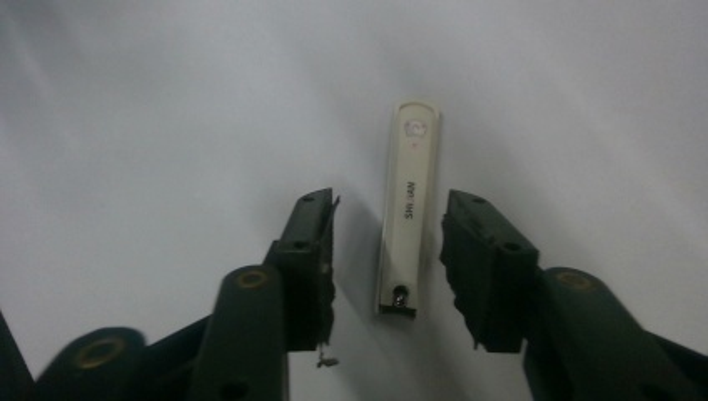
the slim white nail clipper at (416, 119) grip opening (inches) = 0.5
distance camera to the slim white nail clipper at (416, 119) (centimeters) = 12.7
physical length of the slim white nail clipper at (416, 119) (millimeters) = 73
